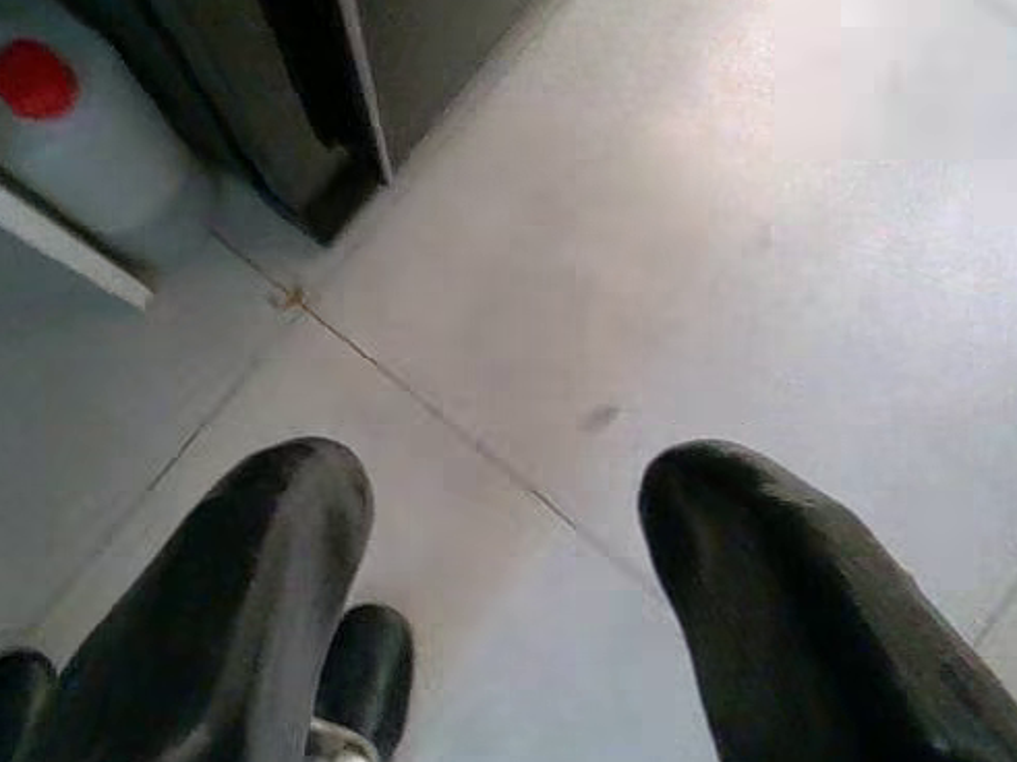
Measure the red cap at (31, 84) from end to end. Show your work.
Physical size ≈ 4.1 cm
Endpoints: (10, 106), (60, 56)
Apparent size = √((60 − 10)² + (106 − 56)²) = 71 px
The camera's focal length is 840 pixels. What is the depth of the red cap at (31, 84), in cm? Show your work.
Depth = focal length × physical size ÷ apparent size = 840 × 4.1 ÷ 71 = 48.5 cm
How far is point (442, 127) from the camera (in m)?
0.708
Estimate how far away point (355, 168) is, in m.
0.657
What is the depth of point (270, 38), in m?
0.450
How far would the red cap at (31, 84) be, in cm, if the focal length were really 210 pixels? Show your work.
Depth = focal length × physical size ÷ apparent size = 210 × 4.1 ÷ 71 = 12.1 cm
